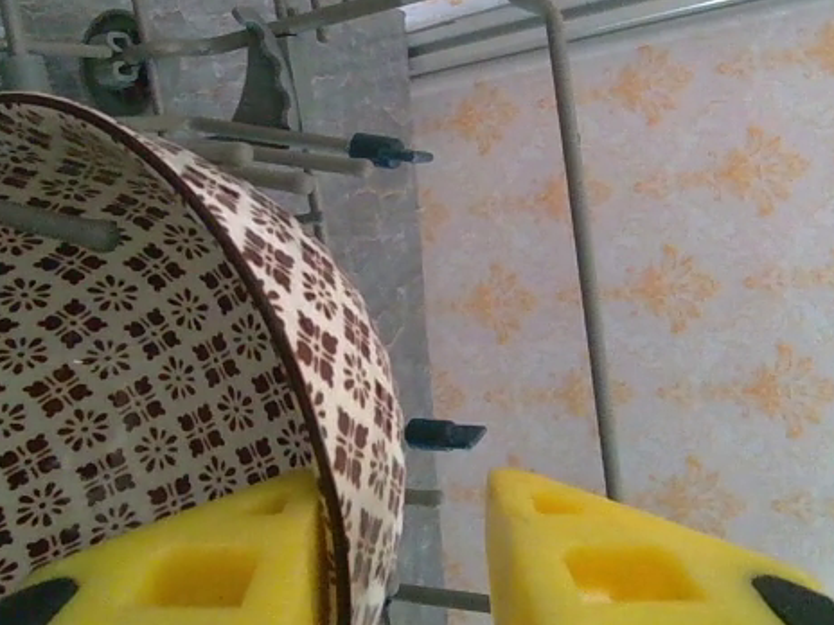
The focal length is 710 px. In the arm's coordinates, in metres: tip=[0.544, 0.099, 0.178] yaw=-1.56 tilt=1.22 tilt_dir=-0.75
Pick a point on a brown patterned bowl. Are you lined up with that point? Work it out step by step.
Brown patterned bowl: pixel (83, 396)
Where the gripper would land if lowered straight down: (382, 501)
Gap right in the image ~ 0.018 m (as if seen from straight overhead; perspective puts the point's pixel left of the landing spot)
Gap up in the image ~ 0.018 m
Image right, in the arm's axes = (cos(yaw), sin(yaw)) = (cos(-1.56), sin(-1.56)) = (0.011, -1.000)
Image up, in the arm's axes = (-sin(yaw), cos(yaw)) = (1.000, 0.011)
Move = gap right * image right + gap up * image up = 0.018 * (0.011, -1.000) + 0.018 * (1.000, 0.011) = (0.018, -0.018) m
New position = tip + move = (0.544, 0.099) + (0.018, -0.018) = (0.562, 0.081) m
Distance to move = sqrt(0.018**2 + (-0.018)**2) = 0.025 m
Lined up (within 0.02 m)? 0.025 >= 0.02, so no
